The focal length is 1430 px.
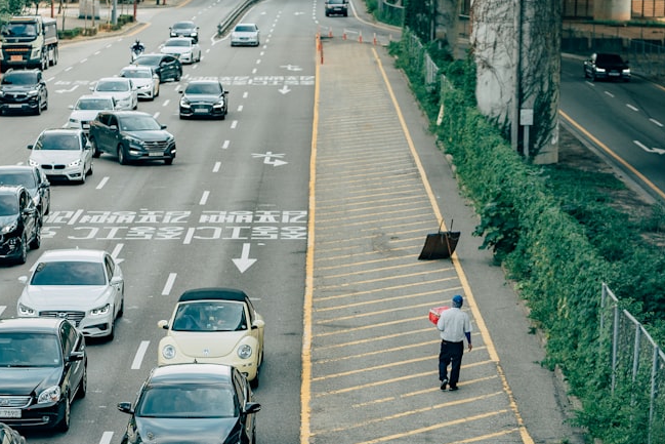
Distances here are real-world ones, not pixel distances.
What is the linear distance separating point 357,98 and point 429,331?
3618cm

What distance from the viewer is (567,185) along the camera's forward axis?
41.9 meters

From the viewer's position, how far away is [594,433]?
72.9ft

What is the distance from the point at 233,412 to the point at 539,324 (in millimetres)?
10528

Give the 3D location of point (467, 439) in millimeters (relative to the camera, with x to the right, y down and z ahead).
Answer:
(2122, 3414, 22618)

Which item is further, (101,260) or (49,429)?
(101,260)

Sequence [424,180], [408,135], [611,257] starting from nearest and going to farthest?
[611,257] < [424,180] < [408,135]

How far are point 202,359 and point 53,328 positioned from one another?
2723 millimetres

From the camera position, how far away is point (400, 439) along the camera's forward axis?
22588 millimetres

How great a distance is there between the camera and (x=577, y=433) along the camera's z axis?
2305 centimetres

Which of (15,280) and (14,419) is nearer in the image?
(14,419)

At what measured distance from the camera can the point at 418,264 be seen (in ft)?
115

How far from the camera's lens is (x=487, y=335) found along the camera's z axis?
28.8 m

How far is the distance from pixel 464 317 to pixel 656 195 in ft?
77.9

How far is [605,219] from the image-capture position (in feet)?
111

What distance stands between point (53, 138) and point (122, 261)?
38.3 feet

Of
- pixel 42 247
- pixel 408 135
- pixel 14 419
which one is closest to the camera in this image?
pixel 14 419

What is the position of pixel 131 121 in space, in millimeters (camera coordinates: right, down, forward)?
(-7080, -3540, 50029)

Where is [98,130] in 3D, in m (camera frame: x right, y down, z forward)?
(-8.39, -3.28, 50.95)

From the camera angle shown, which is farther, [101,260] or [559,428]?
[101,260]

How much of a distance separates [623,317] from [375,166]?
26895 millimetres

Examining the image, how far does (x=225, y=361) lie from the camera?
2493 cm

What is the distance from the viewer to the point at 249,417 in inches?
831
